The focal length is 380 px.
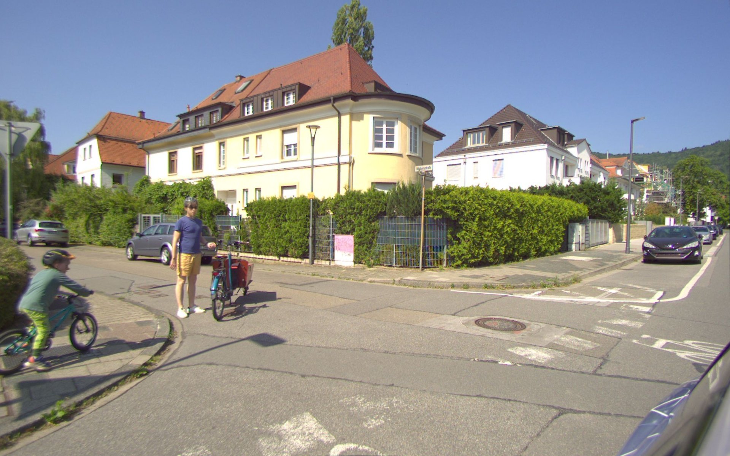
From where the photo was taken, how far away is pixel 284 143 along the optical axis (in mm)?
21462

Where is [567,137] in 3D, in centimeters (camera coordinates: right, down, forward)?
(2189, -874, 3993)

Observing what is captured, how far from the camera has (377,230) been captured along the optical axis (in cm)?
1157

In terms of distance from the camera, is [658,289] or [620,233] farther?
[620,233]

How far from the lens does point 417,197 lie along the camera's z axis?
35.6 ft

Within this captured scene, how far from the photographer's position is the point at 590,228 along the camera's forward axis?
73.3 feet

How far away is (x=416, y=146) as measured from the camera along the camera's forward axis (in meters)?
19.9

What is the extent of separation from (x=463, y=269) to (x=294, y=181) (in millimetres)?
12386

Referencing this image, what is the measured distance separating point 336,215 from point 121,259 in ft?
29.7

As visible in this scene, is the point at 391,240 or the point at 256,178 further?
the point at 256,178

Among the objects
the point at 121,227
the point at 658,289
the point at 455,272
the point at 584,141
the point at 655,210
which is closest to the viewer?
the point at 658,289

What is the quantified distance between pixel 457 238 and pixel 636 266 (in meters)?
7.34

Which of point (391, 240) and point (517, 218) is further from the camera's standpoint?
point (517, 218)

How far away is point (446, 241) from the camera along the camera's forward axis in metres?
11.2

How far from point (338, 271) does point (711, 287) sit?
357 inches

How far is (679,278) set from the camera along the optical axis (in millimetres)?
9983

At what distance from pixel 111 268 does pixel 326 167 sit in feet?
34.2

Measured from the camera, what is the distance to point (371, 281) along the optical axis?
9809 mm

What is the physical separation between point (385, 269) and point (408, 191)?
2.30 metres

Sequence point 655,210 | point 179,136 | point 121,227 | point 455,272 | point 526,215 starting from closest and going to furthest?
point 455,272, point 526,215, point 121,227, point 179,136, point 655,210

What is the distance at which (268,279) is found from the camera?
9931mm

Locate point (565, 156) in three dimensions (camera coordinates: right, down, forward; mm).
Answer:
(19791, -6191, 36314)

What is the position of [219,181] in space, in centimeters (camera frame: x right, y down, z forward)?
(-932, -269, 2496)
